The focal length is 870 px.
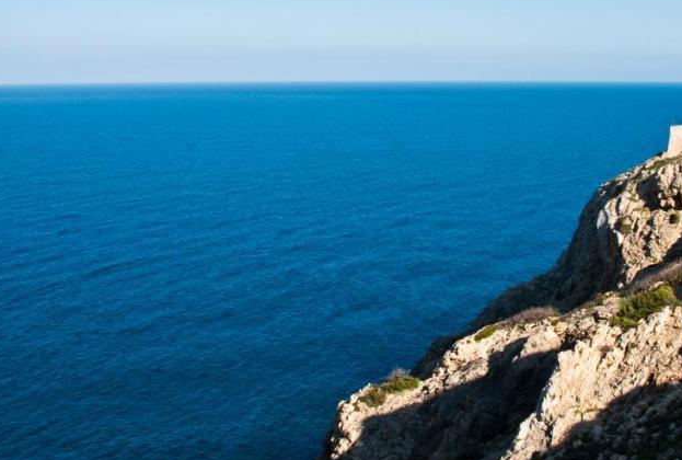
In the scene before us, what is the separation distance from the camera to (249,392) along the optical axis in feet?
173

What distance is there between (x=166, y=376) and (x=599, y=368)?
110 feet

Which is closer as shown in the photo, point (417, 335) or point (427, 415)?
point (427, 415)

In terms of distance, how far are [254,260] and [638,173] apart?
137ft

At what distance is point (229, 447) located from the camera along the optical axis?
155ft

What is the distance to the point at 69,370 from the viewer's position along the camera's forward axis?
55.9 m

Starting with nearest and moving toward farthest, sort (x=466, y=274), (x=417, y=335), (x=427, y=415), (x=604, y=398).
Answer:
(x=604, y=398) < (x=427, y=415) < (x=417, y=335) < (x=466, y=274)

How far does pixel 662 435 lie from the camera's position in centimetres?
2404

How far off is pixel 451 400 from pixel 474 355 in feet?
7.43

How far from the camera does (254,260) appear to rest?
7841cm

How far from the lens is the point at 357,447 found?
34638 mm

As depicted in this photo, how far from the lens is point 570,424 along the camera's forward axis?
26459mm

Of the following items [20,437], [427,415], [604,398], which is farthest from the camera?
[20,437]

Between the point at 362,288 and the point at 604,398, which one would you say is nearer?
the point at 604,398

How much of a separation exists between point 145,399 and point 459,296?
2582 cm

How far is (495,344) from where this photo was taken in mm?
34876

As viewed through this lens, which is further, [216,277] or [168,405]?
[216,277]

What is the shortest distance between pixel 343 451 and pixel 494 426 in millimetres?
6617

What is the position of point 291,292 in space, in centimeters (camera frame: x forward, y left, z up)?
(6883, 365, -485)

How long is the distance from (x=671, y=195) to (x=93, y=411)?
109 feet

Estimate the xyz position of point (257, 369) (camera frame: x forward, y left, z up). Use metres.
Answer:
(55.51, 5.00, -8.63)

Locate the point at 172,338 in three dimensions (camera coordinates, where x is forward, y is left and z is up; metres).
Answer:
(60.34, 11.05, -7.23)

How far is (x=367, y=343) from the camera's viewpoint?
192 feet
